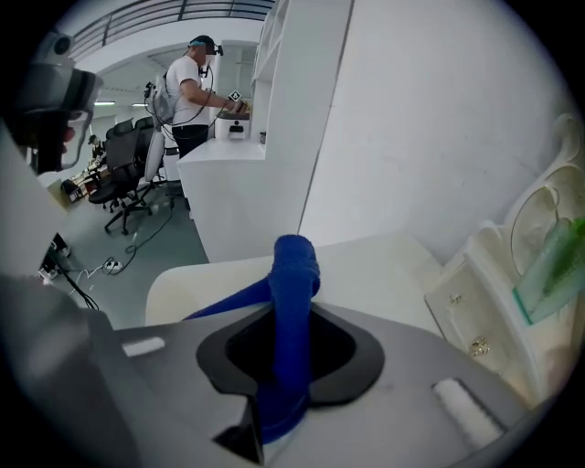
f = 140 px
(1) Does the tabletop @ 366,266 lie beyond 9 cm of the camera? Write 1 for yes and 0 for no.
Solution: 1
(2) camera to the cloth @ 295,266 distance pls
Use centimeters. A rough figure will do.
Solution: 10 cm
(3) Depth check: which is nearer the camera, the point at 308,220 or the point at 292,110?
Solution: The point at 292,110
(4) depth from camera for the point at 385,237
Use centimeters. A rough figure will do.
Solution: 23 cm
